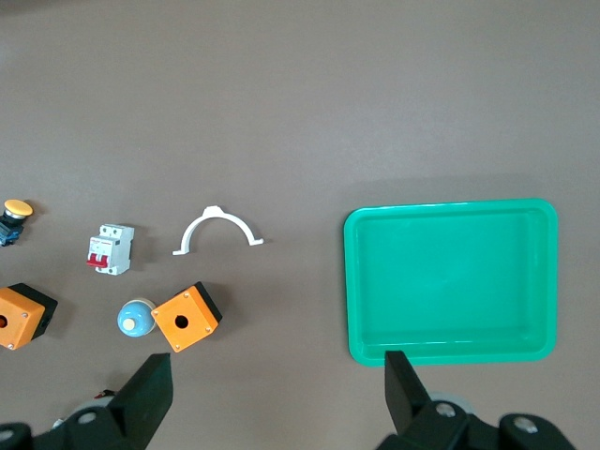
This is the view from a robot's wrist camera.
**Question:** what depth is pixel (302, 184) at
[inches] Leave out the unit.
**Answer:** 23.6

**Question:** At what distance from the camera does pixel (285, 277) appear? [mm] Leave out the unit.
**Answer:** 616

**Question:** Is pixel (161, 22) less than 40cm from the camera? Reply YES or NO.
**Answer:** NO

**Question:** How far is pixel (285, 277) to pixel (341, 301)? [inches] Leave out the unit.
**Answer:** 4.1

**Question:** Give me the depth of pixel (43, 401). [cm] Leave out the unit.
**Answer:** 66.1

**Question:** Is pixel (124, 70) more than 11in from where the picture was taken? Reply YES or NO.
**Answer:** YES

